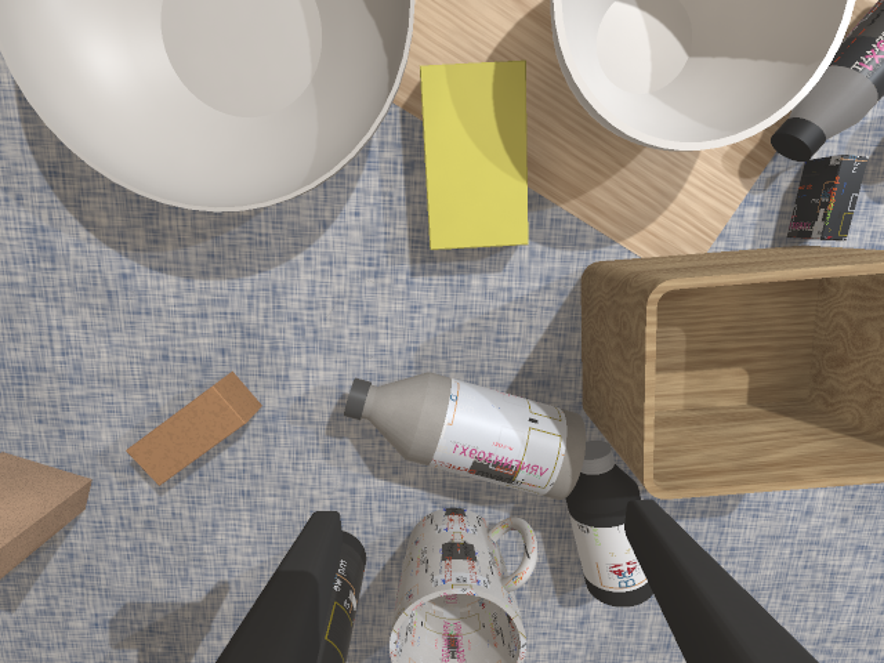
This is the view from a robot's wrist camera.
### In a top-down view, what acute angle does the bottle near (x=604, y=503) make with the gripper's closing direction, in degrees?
77

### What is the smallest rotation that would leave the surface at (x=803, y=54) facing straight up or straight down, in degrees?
75

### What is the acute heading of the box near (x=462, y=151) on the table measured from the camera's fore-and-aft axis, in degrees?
1

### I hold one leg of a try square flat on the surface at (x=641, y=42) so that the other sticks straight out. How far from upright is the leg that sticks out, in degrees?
0

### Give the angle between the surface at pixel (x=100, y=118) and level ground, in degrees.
46

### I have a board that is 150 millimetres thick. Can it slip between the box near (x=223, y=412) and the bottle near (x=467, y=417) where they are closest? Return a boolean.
false

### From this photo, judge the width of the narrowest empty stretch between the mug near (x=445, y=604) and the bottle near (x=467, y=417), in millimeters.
26

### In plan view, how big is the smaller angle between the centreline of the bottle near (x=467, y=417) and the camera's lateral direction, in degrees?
17

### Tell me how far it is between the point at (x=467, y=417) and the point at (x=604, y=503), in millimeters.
130

